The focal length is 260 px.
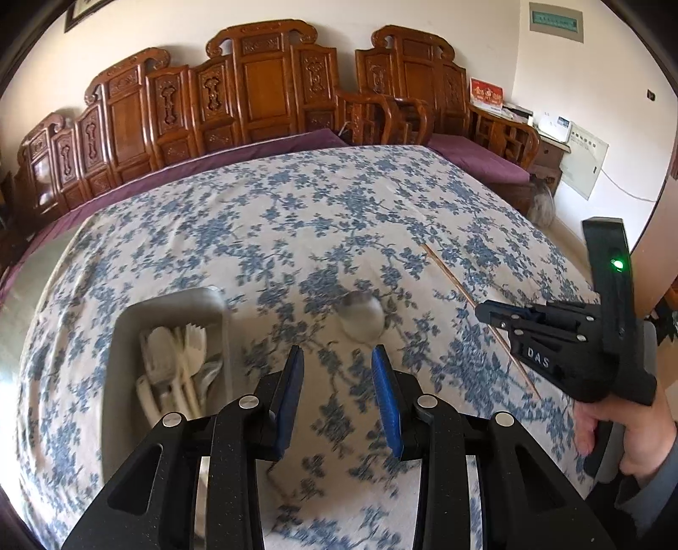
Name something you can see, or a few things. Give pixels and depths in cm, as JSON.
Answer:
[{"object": "grey tray", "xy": [123, 339], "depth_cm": 17.9}, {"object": "chopstick", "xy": [449, 279], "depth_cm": 29.1}]

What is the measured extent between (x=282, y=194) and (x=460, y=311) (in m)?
0.338

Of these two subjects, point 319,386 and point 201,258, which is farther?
point 201,258

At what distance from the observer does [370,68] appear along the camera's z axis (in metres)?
0.956

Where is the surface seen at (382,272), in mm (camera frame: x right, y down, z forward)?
(51, -18, 298)

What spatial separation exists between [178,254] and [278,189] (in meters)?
0.215

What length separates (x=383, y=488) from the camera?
0.148m

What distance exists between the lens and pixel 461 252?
0.324 meters

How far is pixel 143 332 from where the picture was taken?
8.08 inches

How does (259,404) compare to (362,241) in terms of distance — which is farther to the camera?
(362,241)

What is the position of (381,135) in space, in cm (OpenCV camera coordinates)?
(14.6, -52.6, 78.0)

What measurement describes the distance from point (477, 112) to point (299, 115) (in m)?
1.001

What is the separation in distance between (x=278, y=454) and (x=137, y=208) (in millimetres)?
591

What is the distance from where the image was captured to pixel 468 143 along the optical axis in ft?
3.554

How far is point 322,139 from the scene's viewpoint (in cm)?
98.3

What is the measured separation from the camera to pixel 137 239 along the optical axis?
0.351 metres

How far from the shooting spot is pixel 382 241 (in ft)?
1.103

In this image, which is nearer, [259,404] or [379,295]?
[259,404]
